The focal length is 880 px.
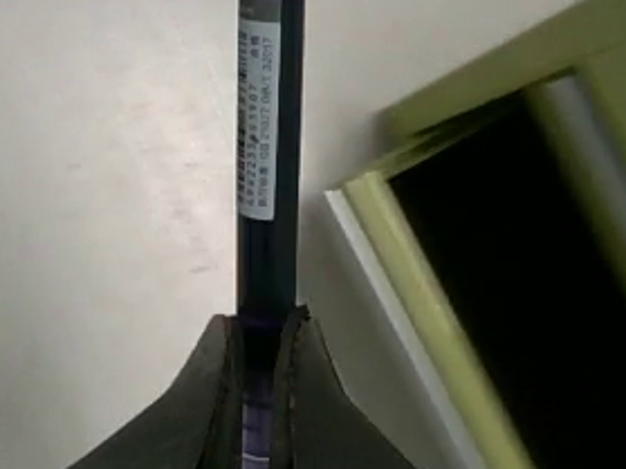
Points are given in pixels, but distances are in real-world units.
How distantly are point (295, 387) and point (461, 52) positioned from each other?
0.310 metres

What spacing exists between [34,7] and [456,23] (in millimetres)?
181

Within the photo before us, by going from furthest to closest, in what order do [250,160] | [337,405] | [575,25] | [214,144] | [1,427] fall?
[214,144]
[1,427]
[575,25]
[250,160]
[337,405]

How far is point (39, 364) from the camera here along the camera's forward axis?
1.115 ft

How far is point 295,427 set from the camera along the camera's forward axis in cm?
9.5

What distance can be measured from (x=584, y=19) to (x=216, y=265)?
184 millimetres

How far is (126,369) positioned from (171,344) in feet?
0.066

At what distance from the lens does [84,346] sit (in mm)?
345

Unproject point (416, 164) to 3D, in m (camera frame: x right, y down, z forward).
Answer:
(0.037, -0.025, 0.320)

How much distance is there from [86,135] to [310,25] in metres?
0.106

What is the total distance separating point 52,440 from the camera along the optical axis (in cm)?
33.9

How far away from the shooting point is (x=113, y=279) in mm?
349

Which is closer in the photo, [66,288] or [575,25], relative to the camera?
[575,25]

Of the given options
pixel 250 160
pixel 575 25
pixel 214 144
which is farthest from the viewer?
pixel 214 144

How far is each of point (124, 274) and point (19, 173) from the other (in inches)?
2.24

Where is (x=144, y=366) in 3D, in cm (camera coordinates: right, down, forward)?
(-6.7, 5.3, 35.0)

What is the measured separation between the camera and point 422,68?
0.389 meters

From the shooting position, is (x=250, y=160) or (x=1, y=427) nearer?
(x=250, y=160)

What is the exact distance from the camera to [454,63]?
0.392 metres

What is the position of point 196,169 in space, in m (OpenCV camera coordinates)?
(-0.048, -0.027, 0.361)

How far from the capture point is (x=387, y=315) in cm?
30.1

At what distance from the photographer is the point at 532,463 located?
1.176 feet

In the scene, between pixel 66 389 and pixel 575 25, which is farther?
pixel 66 389
